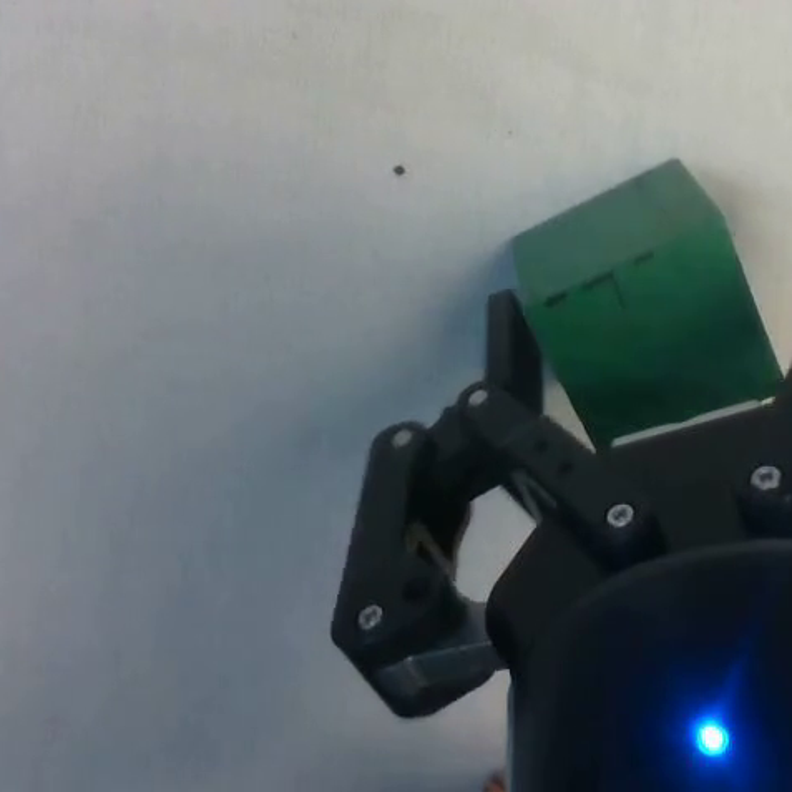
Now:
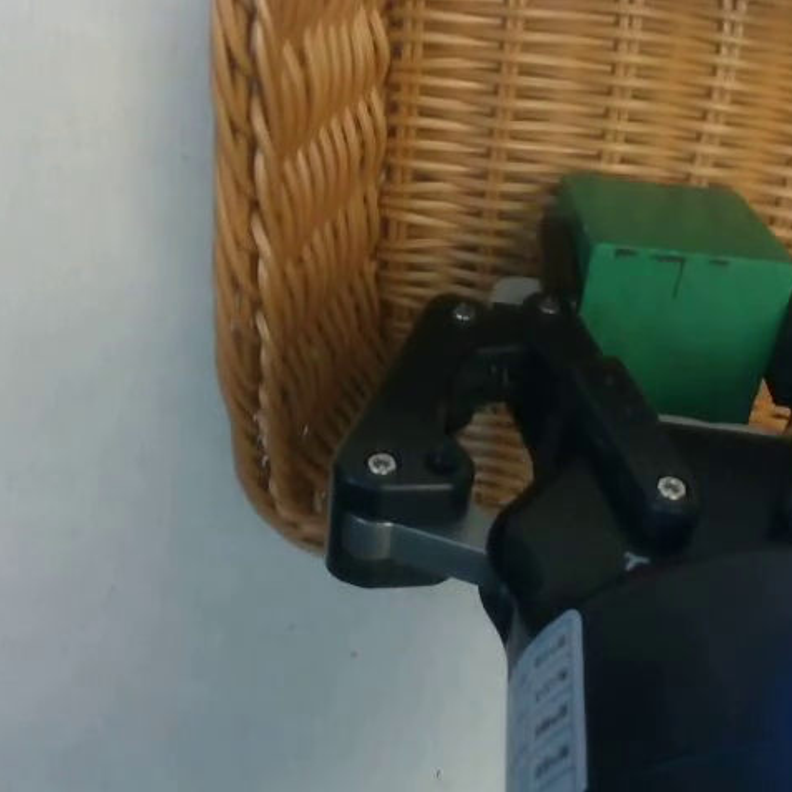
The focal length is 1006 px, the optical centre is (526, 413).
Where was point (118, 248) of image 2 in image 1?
out of view
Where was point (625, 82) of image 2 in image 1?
out of view
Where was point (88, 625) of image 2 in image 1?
out of view
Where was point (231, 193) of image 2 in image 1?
out of view
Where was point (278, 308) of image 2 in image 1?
out of view
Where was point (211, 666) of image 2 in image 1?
out of view
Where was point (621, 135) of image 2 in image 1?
out of view
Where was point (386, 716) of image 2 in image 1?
out of view
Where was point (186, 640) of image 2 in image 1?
out of view
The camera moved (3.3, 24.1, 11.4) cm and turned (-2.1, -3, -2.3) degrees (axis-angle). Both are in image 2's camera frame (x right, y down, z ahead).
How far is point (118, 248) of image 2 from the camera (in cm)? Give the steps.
In image 1: out of view, so can't triangulate
Estimated depth ≈ 29.8 cm
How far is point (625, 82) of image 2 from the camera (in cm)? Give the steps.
In image 1: out of view, so can't triangulate
Estimated depth ≈ 26.1 cm
